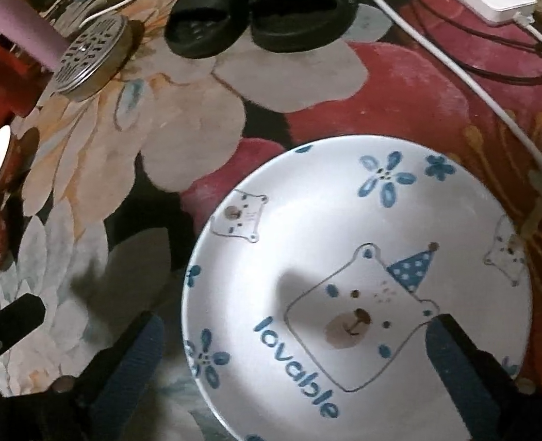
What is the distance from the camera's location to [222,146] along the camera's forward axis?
257mm

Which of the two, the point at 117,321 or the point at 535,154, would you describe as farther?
the point at 117,321

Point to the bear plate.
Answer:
[357,306]

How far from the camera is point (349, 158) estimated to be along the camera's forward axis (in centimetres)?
17.6

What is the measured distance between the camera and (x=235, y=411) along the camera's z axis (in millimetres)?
148

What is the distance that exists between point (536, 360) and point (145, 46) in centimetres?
50.1

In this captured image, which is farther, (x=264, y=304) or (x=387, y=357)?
(x=264, y=304)

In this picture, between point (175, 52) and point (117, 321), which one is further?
point (175, 52)

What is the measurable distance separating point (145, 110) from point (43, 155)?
0.190 meters

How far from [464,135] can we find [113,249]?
0.308 meters

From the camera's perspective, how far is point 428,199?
0.551 ft

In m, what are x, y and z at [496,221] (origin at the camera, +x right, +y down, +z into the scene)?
(0.117, -0.001, 0.136)

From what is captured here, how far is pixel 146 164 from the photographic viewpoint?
27.8 cm

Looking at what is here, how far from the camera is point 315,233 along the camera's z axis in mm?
193

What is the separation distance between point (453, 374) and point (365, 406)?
8.5cm

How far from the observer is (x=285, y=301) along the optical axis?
7.14 inches

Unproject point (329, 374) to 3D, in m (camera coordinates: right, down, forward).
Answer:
(0.032, 0.085, 0.159)

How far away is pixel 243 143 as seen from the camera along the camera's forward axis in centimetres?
25.1
